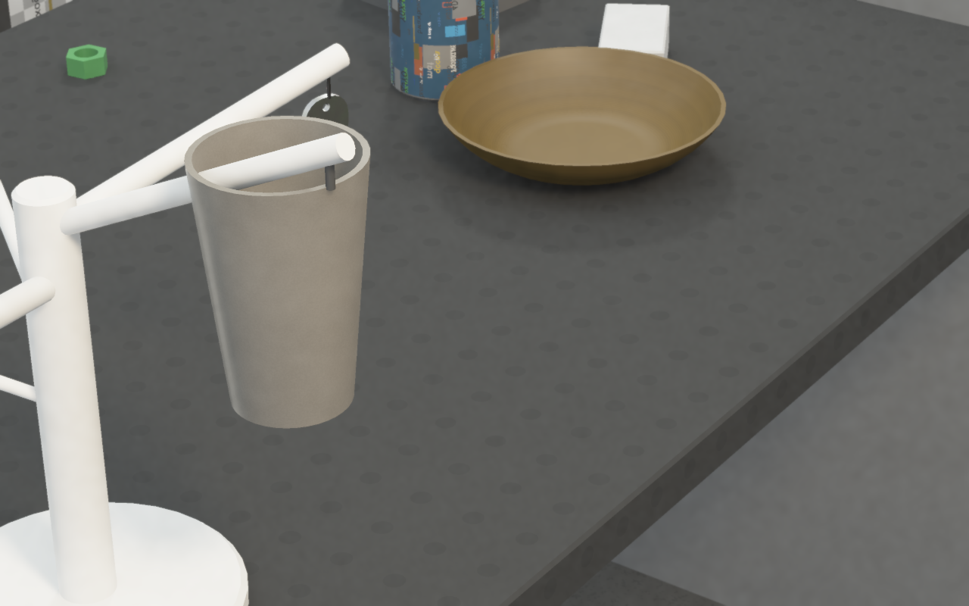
Prompt: If I'm looking through this camera, how far away is the nut at (x=86, y=61)?
Response: Roughly 5.6 ft

Prompt: The bowl at (x=581, y=113) and the cup at (x=283, y=271): which one is nearer to the camera?
Response: The cup

Prompt: Distance of the bowl at (x=581, y=113) relative to the nut at (x=86, y=61)?
Response: Roughly 1.1 ft

Prompt: Tell me the distance from the viewpoint to the point at (x=316, y=204).
Response: Roughly 3.2 ft

Prompt: how far apart the point at (x=316, y=204) and the cup at (x=283, y=271)
Response: Roughly 0.1 ft

Prompt: How far is the point at (x=221, y=372) from the point at (x=881, y=414)?
Response: Roughly 3.3 ft

Prompt: As seen in the photo, which lies farther from the camera: the point at (x=883, y=360) or the point at (x=416, y=23)?
Response: The point at (x=883, y=360)

